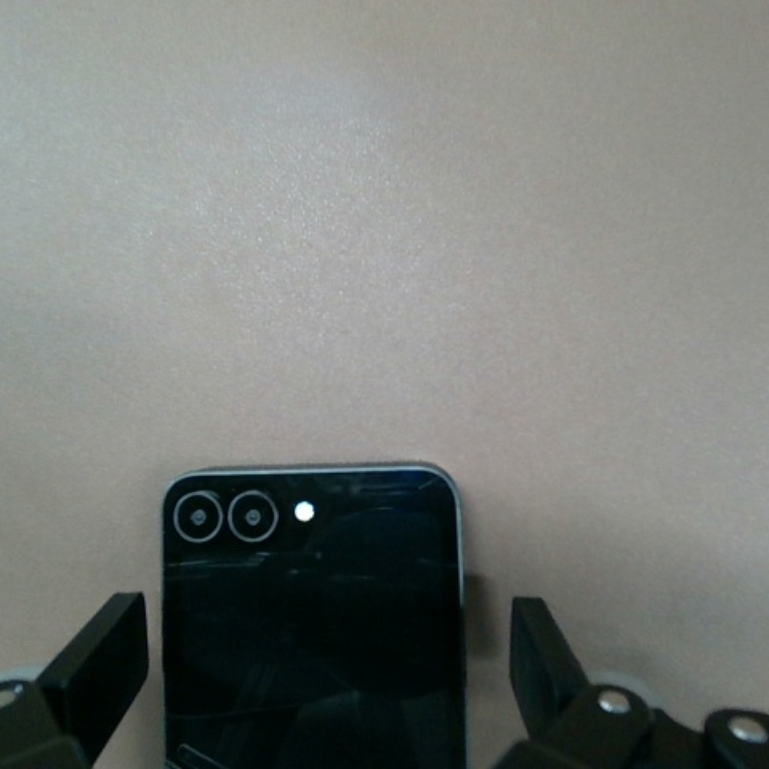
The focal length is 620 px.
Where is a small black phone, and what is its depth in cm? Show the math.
Position in the image: (313, 591)
Endpoints: (162, 616), (462, 616)
Apparent size = 462 - 162 = 300 px
Actual size ≈ 7.1 cm
Depth = focal length * actual size / apparent size = 620 * 7.1 / 300 = 14.7 cm
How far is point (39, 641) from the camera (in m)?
0.162
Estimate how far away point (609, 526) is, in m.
0.156
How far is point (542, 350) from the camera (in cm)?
15.9
